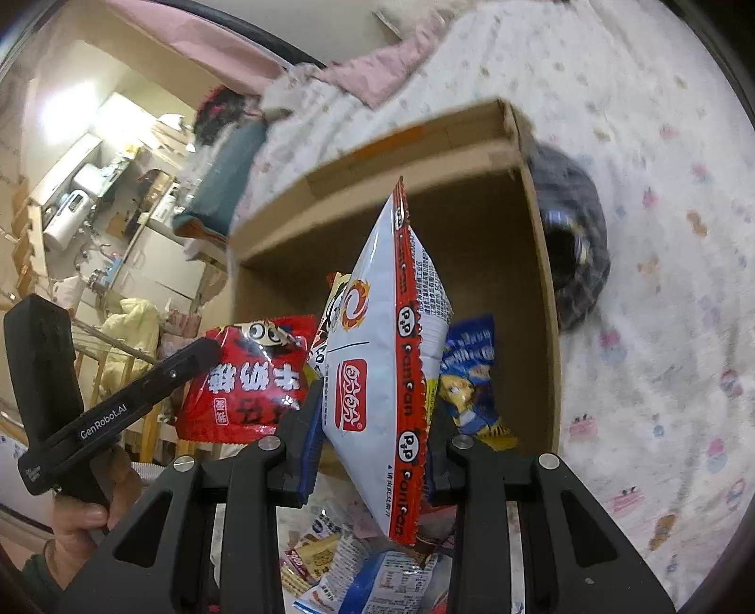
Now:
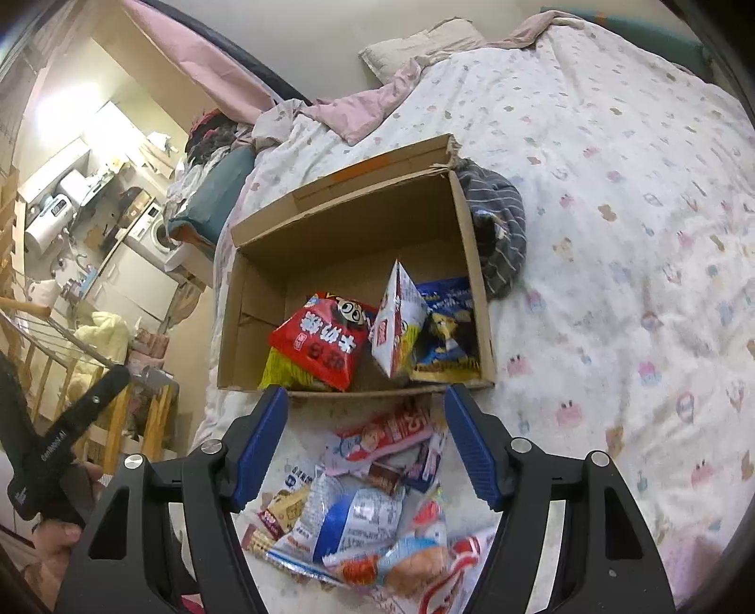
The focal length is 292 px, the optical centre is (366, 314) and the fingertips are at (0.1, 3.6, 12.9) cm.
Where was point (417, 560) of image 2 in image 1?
out of view
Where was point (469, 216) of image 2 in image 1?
[541, 225]
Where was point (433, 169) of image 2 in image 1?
[493, 161]
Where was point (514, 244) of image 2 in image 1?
[597, 268]
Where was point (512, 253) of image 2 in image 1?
[594, 281]
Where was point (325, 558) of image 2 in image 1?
out of view
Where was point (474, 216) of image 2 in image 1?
[546, 222]
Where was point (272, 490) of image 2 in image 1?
[299, 530]
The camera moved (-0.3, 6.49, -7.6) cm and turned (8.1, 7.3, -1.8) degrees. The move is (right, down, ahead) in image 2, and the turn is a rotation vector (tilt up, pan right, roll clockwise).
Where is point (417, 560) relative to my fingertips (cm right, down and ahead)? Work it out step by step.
In image 1: out of view, so can't triangulate
Depth: about 13.1 cm
Right of the camera: about 3.2 cm
Down from the camera: about 15.3 cm
Offset = (right, down, depth) - fingertips = (3.2, 15.3, 13.1) - (0.1, 3.6, 12.9) = (3.1, 11.7, 0.2) cm
Is that point where the fingertips would close? no
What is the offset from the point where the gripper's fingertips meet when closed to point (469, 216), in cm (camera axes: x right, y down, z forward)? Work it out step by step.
In image 1: (541, 225)
Lens distortion: noticeable, but triangulation still works here
Corrected for the turn = (541, 225) rotated by (-8.1, -7.3, 1.8) degrees = (491, 277)
Disparity in y = 277 - 216 = 61 px
Pixels from centre = 277 - 314 = -37 px
Depth = (focal length * move down - pixels from centre * move ahead) / disparity = (292 * 6.49 - (-37) * (-7.6)) / 61 = (1895.08 - 281.2) / 61 = 1613.88 / 61 = 26.5 cm
Right of the camera: about 10.3 cm
Down from the camera: about -9.7 cm
Offset = (right, down, depth) - fingertips = (10.3, -9.7, 26.5) - (0.1, 3.6, 12.9) = (10.2, -13.3, 13.6) cm
Is that point where the fingertips would close? no
